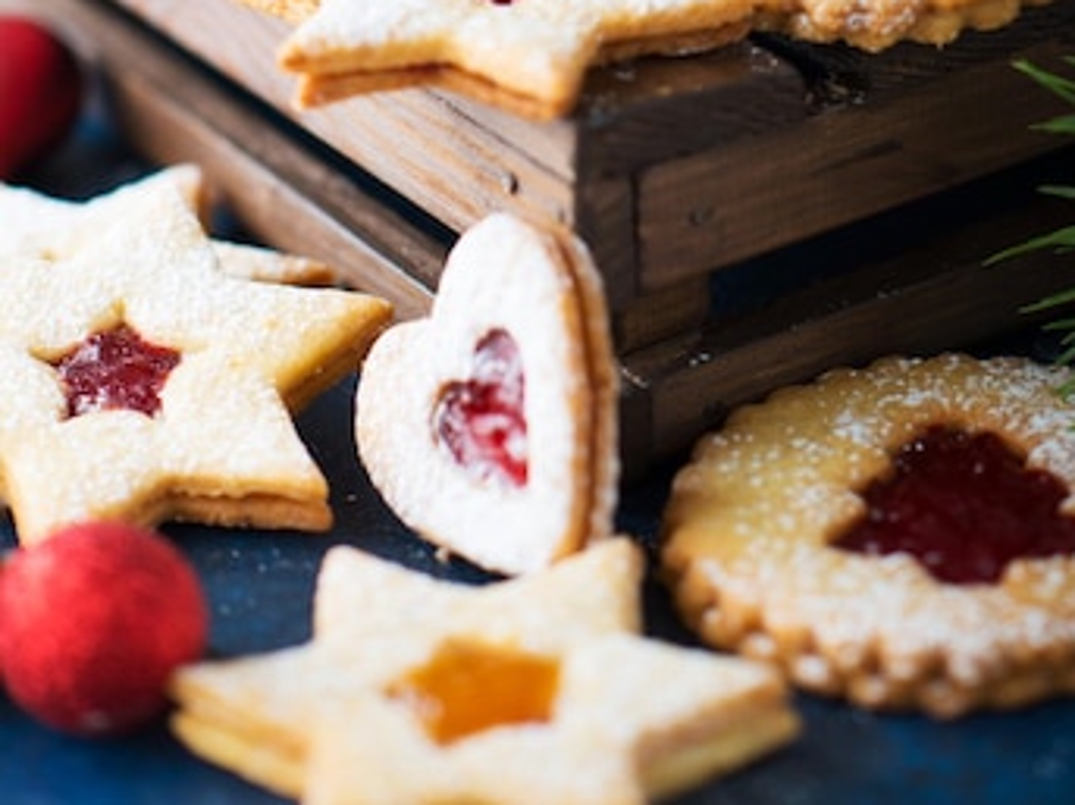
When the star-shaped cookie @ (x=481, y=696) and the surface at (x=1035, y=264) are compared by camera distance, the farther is the surface at (x=1035, y=264).
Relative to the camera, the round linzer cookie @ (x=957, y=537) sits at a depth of 50.5 cm.
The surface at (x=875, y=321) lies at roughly 54.2 cm from the camera.
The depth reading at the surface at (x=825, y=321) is 53.8 cm.
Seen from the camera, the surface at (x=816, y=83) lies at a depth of 52.7 cm.
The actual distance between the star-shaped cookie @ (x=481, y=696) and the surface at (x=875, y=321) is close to 8.8 cm.
